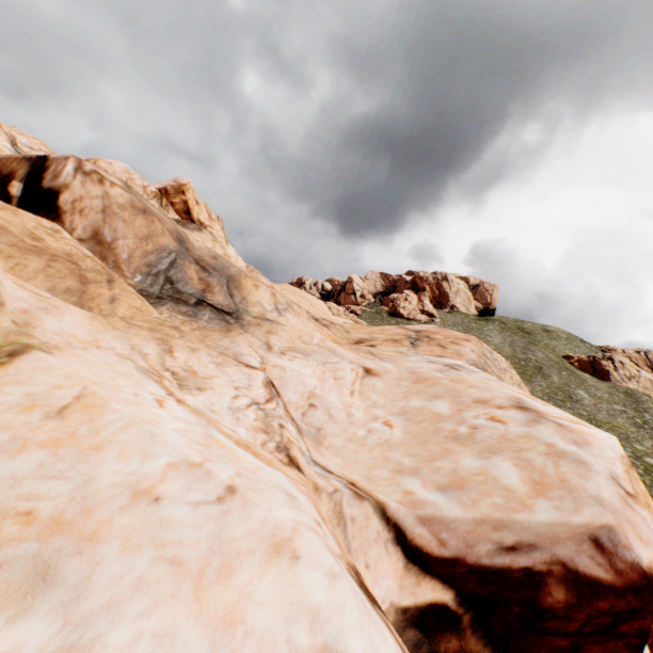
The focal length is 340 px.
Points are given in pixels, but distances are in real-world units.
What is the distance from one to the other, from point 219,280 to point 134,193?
375 cm

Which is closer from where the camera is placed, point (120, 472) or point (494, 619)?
point (120, 472)

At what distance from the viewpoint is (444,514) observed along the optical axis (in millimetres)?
5760

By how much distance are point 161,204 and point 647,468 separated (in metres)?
55.3

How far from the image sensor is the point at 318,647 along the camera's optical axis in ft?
8.60

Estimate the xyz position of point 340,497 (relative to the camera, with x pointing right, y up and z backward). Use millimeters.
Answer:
(230, -2727, -5471)

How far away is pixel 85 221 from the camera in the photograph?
388 inches

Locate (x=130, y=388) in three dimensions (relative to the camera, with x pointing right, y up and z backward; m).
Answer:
(-2.99, -0.95, -5.24)

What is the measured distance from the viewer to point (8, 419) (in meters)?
3.68

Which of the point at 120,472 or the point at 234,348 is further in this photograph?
the point at 234,348

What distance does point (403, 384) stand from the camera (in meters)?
10.4

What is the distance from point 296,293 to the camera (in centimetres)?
3026

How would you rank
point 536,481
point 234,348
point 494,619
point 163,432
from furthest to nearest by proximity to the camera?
point 234,348 → point 536,481 → point 494,619 → point 163,432

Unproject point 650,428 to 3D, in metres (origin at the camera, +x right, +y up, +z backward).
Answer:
(45.59, -14.34, -48.10)

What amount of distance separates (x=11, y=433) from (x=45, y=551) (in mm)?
1509

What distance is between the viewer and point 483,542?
215 inches

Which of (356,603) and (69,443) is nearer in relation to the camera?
(356,603)

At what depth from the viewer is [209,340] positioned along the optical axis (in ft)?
29.6

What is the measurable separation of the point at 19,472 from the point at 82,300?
607 cm

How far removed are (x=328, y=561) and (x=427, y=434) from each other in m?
5.44

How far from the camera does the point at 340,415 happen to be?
8.65m

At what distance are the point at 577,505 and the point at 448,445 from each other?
2.34 metres

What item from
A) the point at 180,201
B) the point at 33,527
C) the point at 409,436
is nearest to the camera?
the point at 33,527
